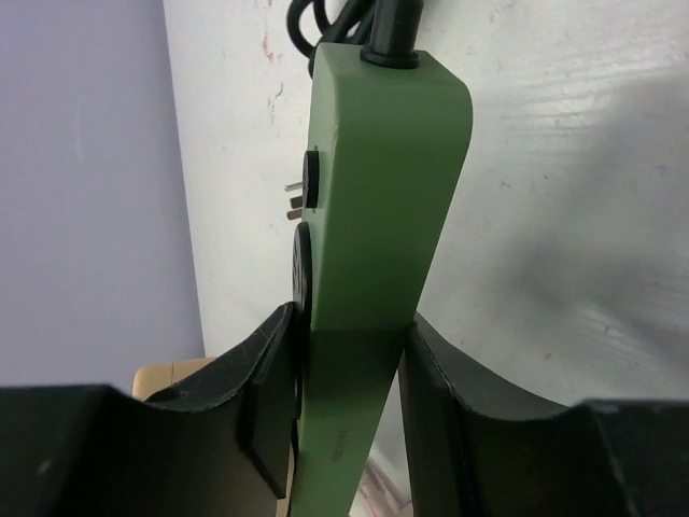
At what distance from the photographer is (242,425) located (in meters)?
0.07

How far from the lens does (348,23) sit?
0.589 feet

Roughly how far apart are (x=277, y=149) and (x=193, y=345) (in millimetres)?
463

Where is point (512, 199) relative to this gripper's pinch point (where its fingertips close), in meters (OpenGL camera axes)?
(0.065, 0.044, -0.018)

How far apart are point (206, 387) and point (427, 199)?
0.195 ft

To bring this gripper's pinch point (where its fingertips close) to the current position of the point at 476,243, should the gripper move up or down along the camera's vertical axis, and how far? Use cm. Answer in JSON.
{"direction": "up", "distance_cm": 2.7}

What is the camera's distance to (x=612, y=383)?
0.481 ft

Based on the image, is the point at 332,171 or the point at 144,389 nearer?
the point at 332,171

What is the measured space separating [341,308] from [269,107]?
0.26 meters

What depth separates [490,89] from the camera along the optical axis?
16.7cm

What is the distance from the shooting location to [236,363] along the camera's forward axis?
0.09 meters

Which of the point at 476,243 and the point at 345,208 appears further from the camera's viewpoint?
the point at 476,243

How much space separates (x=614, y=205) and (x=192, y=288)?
2.050 ft

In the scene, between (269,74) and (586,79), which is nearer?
(586,79)

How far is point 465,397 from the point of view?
70 millimetres

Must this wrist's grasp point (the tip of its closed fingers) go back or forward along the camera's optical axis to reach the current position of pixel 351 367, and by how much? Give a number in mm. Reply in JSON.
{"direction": "back", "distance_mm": 22}

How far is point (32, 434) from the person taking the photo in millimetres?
32

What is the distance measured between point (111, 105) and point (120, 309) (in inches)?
11.10

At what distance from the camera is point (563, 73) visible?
14.3 cm

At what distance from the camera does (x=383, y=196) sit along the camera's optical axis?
0.300 feet

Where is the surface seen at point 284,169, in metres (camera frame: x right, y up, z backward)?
(-0.053, 0.073, -0.326)

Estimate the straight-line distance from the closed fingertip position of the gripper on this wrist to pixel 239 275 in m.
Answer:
0.33

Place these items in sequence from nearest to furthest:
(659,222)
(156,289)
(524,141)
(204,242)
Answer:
(659,222), (524,141), (204,242), (156,289)

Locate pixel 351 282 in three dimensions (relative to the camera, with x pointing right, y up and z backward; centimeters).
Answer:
(0.0, -0.4, -10.6)

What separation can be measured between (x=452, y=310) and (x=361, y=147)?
138mm

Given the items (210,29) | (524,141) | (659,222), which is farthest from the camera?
(210,29)

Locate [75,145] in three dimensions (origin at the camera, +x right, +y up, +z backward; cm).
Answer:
(-35.6, 15.3, -53.8)
